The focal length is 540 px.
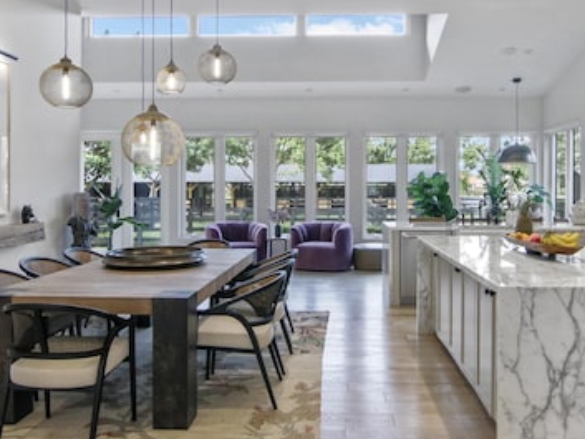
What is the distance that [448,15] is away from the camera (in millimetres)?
6309

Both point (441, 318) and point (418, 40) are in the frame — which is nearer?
point (441, 318)

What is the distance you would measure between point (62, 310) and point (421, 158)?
7582 mm

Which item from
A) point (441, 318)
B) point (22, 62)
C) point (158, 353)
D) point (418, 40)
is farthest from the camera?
point (418, 40)

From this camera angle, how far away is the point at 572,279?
2562 millimetres

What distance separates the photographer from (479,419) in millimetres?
3110

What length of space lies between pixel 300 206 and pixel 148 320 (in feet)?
15.3

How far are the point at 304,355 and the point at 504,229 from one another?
292 centimetres

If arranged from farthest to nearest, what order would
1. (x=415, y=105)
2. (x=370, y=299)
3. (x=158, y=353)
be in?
(x=415, y=105) > (x=370, y=299) > (x=158, y=353)

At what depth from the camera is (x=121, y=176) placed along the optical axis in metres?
9.43

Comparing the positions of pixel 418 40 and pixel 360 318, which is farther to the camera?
pixel 418 40

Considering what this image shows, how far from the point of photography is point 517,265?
300 cm

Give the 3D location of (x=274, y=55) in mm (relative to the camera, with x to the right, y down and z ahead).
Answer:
(-258, -2376, 7644)

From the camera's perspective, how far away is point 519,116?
8.90 m

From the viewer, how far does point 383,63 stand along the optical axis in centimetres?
772

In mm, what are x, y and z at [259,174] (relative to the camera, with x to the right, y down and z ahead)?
(-571, -799, 9420)

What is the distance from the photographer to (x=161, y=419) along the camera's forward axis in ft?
9.96

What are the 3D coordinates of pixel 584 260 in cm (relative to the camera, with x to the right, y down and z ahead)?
(172, 24, 317)

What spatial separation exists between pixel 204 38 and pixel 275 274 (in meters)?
4.90

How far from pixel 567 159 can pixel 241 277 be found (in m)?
5.83

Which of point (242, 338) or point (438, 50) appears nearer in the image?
point (242, 338)

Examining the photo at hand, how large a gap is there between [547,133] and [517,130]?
18.4 inches

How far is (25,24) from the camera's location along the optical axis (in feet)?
17.8
